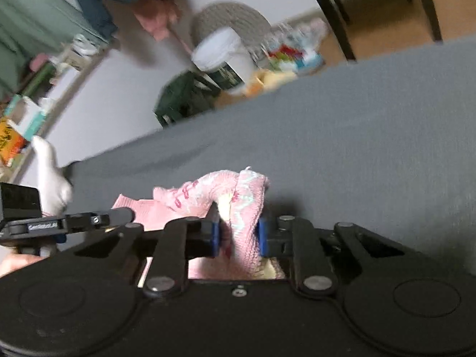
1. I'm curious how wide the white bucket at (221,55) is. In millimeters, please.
About 217 millimeters.
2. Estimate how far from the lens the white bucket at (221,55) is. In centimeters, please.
About 112.2 centimeters.
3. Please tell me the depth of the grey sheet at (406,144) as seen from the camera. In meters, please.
About 0.145 meters.
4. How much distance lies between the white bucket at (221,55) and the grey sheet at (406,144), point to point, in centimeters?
About 106.7 centimeters.
